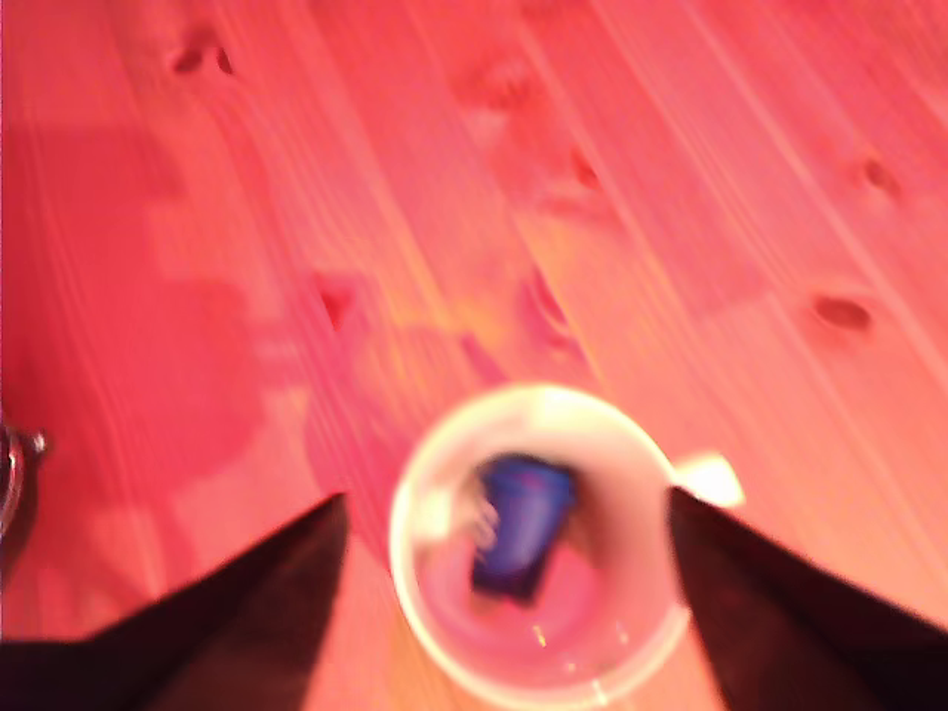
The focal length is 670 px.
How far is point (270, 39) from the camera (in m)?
0.330
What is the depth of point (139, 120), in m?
0.306
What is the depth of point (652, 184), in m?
0.318
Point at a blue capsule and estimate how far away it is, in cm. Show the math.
Location: (519, 525)
Edges: (500, 596), (537, 457)
Size in pixels = √((537 − 500)² + (596 − 457)²) = 144 px
Real size ≈ 4.6 cm
Distance = focal length × real size / size in pixels = 670 × 4.6 / 144 = 21.4 cm
